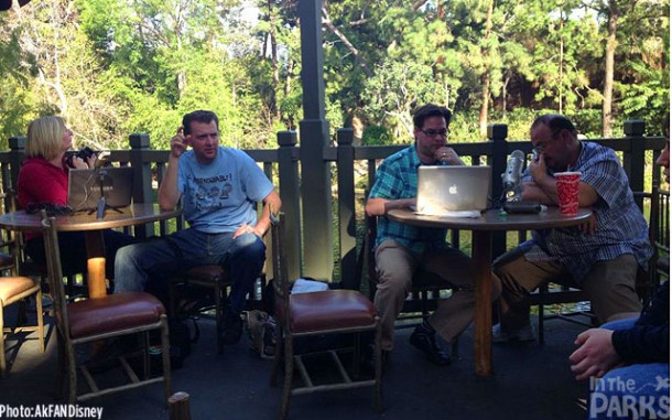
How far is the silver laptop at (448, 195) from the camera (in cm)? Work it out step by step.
Edge pixels: (417, 191), (490, 191)
Physical span across the view ≈ 33.3 cm
Span in pixels = 490 - 417 = 73 px
Focal length ≈ 650 px
Depth = focal length × physical span / span in pixels = 650 × 33.3 / 73 = 296.5 cm
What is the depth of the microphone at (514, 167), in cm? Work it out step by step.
Edge pixels: (518, 149), (508, 191)
Physical span across the view ≈ 20.6 cm
Span in pixels = √((518 - 508)² + (191 - 149)²) = 43 px
Depth = focal length × physical span / span in pixels = 650 × 20.6 / 43 = 311.4 cm
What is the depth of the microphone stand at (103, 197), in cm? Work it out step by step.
Edge pixels: (103, 169), (101, 219)
Physical span across the view ≈ 26.6 cm
Span in pixels = √((103 - 101)² + (219 - 169)²) = 50 px
Depth = focal length × physical span / span in pixels = 650 × 26.6 / 50 = 345.8 cm
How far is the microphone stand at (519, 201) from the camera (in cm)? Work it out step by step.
Edge pixels: (502, 207), (541, 206)
Physical span across the view ≈ 17.8 cm
Span in pixels = √((541 - 502)² + (207 - 206)²) = 39 px
Depth = focal length × physical span / span in pixels = 650 × 17.8 / 39 = 296.7 cm
